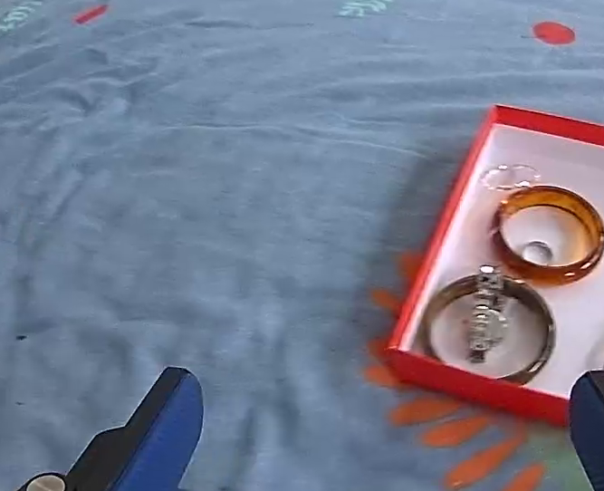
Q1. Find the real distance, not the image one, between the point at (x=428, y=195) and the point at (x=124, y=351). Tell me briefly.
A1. Best guess: 21.8 cm.

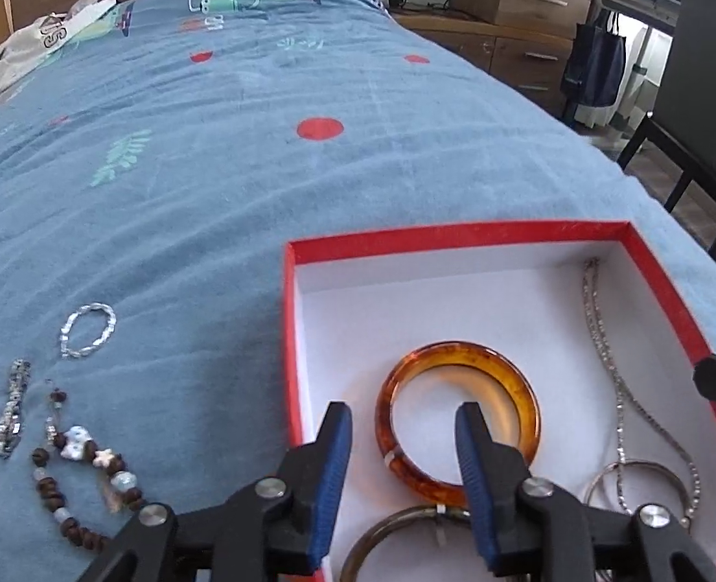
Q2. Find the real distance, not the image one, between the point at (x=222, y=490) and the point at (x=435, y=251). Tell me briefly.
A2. Best guess: 15.5 cm.

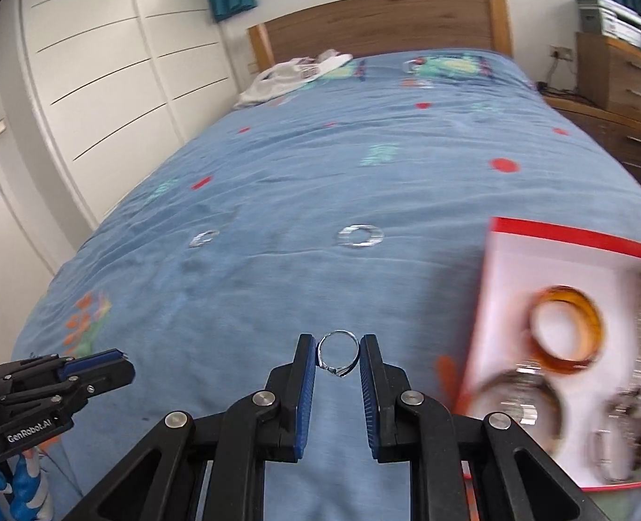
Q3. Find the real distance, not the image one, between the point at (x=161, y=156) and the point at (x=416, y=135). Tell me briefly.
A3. Best guess: 134.5 cm.

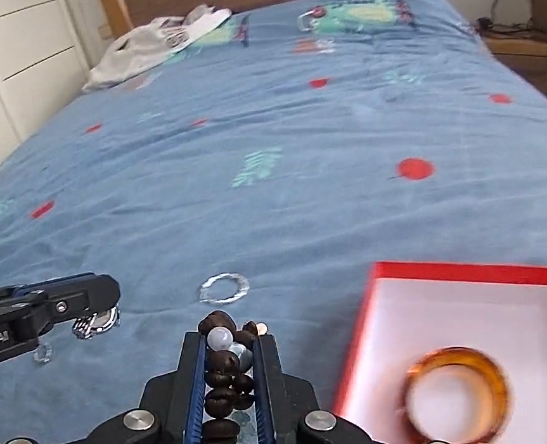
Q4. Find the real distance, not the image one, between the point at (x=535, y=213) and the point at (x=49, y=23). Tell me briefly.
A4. Best guess: 209.5 cm.

